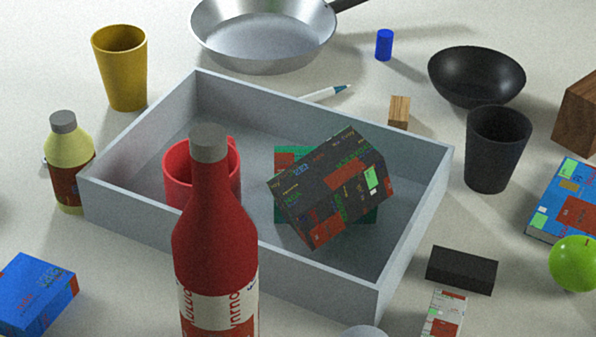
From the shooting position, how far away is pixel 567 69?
1.22 meters

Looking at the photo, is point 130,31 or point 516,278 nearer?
point 516,278

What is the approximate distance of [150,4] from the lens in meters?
1.35

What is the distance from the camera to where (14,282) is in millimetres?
826

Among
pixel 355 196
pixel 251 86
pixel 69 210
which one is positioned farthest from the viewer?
pixel 251 86

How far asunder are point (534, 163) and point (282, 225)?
36.6 centimetres

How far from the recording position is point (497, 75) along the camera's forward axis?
117.5 cm

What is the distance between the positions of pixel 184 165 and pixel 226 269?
321 mm

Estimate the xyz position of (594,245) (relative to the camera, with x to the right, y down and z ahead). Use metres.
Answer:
(0.330, 0.086, 0.851)

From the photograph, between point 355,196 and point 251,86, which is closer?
point 355,196

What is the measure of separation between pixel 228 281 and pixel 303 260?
0.520 feet

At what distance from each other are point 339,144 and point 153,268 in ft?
0.85

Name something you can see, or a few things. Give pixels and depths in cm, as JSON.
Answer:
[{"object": "cylinder", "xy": [384, 45], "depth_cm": 120.9}]

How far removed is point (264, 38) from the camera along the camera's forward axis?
1265 mm

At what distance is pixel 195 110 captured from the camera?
1.10m

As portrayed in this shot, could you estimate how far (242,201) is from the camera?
0.97m

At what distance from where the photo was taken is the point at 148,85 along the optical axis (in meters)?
1.16

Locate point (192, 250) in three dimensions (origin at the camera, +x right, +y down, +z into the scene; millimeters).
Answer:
(-88, 69, 642)
